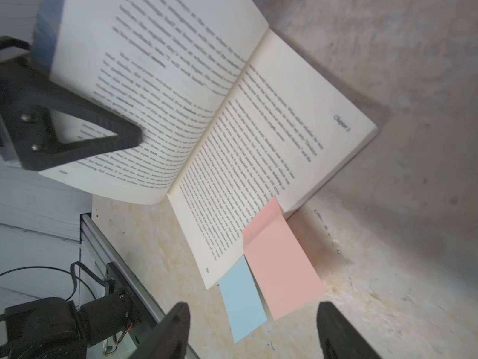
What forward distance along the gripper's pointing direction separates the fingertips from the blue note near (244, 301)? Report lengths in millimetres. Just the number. 63
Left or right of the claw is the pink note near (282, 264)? right
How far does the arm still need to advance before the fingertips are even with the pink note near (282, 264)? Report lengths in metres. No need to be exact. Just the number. 0.05
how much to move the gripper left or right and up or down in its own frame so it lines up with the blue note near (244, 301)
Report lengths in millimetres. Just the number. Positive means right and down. -9, 86
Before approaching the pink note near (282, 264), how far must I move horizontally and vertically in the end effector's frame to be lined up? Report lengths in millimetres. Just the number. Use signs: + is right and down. 21, 29
